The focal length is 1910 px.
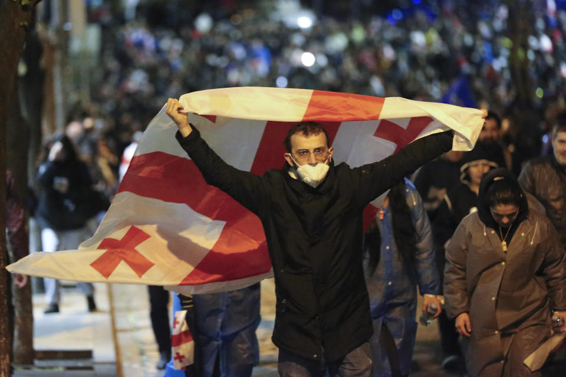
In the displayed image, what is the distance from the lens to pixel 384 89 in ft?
215

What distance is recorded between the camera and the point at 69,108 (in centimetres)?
5181

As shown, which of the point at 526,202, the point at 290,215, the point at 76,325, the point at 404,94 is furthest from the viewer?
the point at 404,94

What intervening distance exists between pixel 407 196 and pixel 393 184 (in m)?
2.69

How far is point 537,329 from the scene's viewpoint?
1159 centimetres

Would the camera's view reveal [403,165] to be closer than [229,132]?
Yes

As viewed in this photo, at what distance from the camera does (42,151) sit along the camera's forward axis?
2845 cm

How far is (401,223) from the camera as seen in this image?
12.6m

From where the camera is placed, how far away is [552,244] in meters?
11.4

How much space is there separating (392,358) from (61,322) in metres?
9.27

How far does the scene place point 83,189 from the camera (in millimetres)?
22703

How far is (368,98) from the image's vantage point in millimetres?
11055

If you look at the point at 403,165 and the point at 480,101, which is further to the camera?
the point at 480,101

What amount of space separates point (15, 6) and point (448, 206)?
456 cm

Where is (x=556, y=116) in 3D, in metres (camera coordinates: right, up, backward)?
(3.38, 0.88, -23.62)

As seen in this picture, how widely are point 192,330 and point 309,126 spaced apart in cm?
394

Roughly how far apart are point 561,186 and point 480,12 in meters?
60.2

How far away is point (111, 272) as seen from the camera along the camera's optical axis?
1127 centimetres

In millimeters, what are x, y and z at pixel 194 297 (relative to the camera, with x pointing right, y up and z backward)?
(-618, -767, -13406)

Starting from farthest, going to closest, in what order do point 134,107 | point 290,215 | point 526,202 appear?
point 134,107, point 526,202, point 290,215

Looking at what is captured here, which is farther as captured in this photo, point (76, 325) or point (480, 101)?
point (480, 101)

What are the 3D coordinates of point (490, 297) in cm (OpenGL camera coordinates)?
(125, -66, -1155)

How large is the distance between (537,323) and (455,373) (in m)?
3.84
